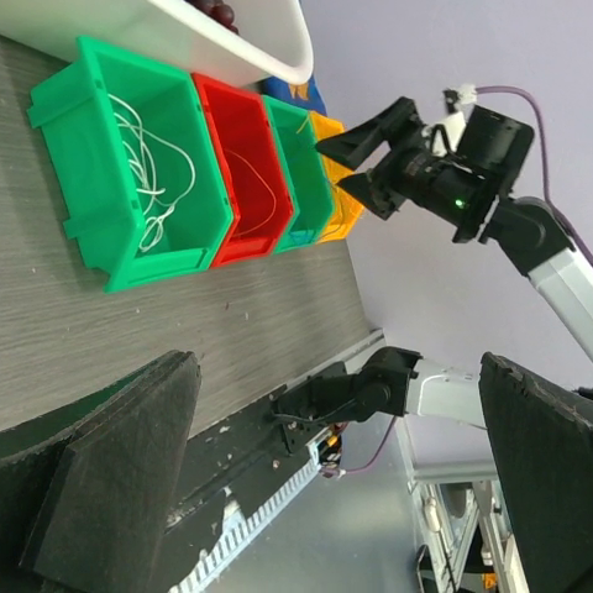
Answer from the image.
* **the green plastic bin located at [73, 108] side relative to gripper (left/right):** left
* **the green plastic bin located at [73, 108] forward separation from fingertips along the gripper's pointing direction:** 0.255 m
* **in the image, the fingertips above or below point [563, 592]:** above
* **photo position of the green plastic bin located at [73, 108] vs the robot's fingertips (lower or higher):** higher
